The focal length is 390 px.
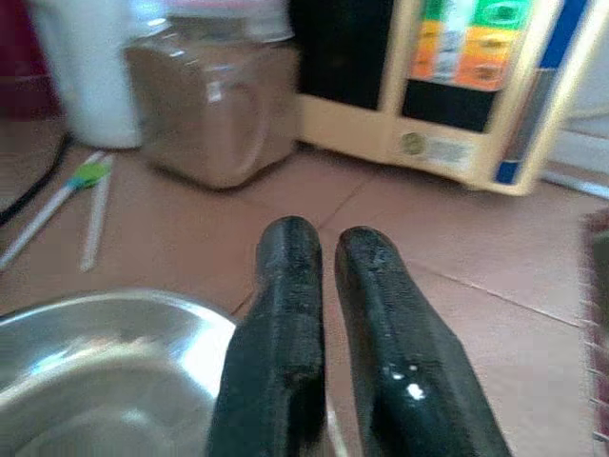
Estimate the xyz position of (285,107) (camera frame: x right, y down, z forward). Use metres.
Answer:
(-0.019, -0.103, 0.331)

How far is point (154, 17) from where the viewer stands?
0.874 feet

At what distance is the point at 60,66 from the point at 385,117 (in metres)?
0.295

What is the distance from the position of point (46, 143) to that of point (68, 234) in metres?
0.158

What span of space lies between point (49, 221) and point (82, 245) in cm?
4.3

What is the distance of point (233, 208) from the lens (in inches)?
12.37

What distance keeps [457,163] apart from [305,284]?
28.3cm

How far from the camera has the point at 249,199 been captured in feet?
1.073

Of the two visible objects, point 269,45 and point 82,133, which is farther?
point 82,133

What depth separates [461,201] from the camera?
34.6 cm

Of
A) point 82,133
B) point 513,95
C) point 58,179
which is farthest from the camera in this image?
point 82,133

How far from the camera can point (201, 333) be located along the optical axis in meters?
0.180

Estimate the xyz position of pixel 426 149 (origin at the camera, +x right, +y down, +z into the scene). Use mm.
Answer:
(100, -66, 325)

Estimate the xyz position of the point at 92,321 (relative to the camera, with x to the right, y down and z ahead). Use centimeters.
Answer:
(-10.2, 4.5, 18.0)

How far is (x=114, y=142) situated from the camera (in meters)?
0.366

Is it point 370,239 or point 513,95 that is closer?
point 370,239

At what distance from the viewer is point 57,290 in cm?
23.2

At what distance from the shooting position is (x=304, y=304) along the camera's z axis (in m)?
0.068

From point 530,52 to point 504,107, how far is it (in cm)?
3.8

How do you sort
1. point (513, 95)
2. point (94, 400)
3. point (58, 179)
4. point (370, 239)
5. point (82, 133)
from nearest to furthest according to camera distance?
point (370, 239) < point (94, 400) < point (513, 95) < point (58, 179) < point (82, 133)

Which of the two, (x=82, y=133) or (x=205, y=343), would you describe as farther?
(x=82, y=133)

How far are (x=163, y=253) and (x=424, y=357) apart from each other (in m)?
0.238

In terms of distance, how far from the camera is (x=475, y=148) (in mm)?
307
